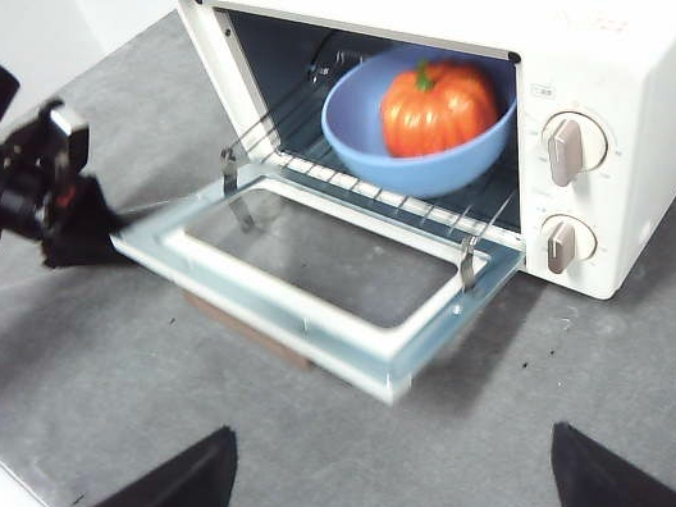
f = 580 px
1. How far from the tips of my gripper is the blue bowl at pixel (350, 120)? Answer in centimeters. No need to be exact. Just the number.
35
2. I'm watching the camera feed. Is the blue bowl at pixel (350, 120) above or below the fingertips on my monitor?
above
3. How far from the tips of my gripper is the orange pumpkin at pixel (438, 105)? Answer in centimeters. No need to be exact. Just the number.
30
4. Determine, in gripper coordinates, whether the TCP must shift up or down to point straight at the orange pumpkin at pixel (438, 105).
up
